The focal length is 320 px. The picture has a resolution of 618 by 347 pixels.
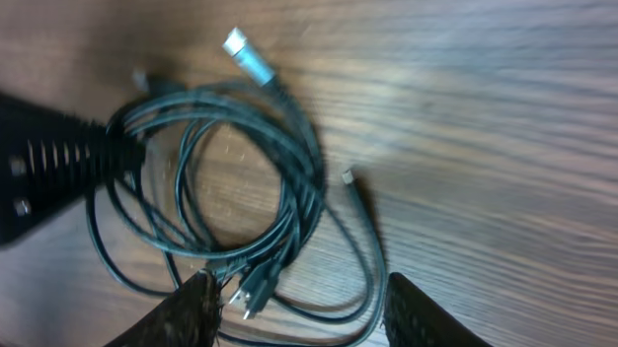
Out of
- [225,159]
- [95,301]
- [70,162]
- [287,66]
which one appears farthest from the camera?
[95,301]

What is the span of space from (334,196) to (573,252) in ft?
0.403

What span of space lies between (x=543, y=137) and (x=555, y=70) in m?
0.030

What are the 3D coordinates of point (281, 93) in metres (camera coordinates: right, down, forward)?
(-0.016, -0.049, 0.194)

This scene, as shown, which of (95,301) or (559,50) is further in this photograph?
(95,301)

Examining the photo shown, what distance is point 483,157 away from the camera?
161 mm

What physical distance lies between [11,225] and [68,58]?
17.3 centimetres

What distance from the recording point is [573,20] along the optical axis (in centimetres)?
13.9

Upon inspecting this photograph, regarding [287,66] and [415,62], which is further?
[287,66]

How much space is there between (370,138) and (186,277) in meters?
0.182

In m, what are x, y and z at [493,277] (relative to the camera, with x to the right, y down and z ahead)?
(0.099, 0.056, 0.171)

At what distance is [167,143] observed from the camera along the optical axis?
234mm

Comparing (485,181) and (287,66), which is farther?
(287,66)

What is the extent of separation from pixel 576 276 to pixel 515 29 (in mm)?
123

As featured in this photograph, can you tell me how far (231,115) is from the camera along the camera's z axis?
0.650ft

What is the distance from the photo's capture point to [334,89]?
18.2 centimetres

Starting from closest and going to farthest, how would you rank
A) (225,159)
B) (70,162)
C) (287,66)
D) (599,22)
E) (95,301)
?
(599,22), (70,162), (287,66), (225,159), (95,301)

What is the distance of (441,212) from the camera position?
174mm

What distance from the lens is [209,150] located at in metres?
0.221

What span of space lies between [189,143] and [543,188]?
0.212 meters

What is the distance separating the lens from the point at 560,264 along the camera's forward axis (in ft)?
0.518

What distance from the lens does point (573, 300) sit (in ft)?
0.521

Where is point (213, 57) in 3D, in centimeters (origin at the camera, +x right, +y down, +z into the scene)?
(-6.2, -7.5, 20.7)
